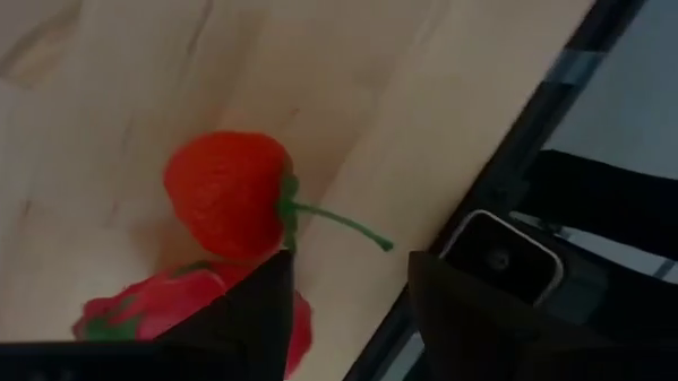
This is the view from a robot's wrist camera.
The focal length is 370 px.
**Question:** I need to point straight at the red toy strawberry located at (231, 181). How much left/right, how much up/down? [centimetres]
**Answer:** 3.6 centimetres left, 2.5 centimetres up

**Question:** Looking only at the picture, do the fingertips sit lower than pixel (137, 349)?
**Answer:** no

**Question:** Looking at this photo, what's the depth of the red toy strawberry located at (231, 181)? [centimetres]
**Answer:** 11.0 centimetres

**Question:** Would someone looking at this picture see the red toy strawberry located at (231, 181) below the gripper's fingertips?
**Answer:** no

